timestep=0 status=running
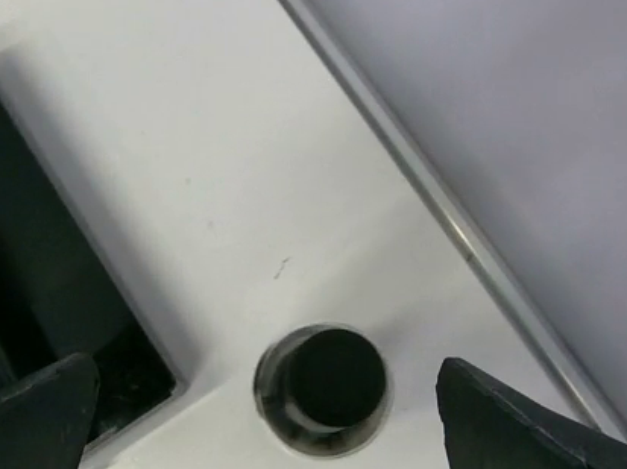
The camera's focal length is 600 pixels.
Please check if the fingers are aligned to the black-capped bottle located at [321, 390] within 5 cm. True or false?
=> true
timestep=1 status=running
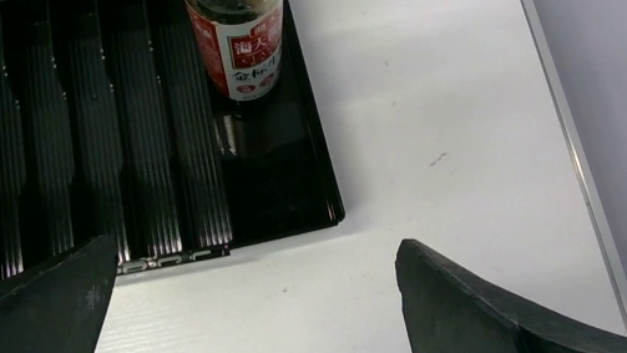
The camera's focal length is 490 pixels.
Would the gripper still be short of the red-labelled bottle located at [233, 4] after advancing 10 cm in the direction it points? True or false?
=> true
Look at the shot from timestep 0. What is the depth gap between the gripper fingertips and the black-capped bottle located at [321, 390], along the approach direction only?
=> Around 1.3 cm forward.
